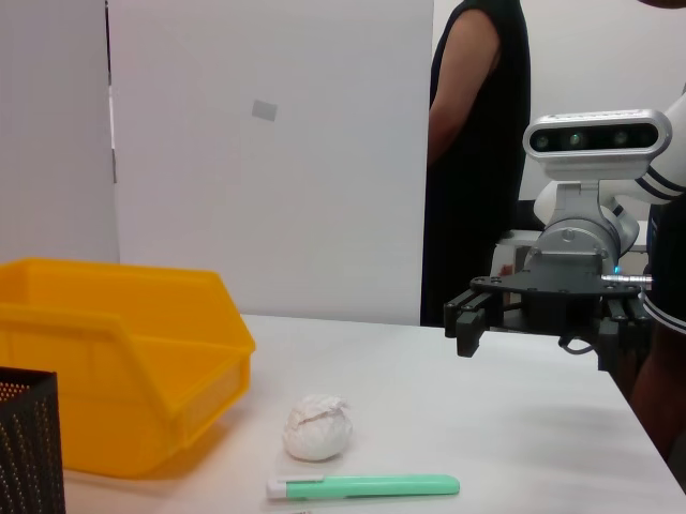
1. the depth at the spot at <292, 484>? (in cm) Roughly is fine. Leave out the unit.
42
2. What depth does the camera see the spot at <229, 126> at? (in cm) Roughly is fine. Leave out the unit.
84
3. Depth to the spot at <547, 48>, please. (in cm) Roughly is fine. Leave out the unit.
258
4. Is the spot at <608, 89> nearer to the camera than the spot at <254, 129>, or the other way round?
spot at <254, 129>
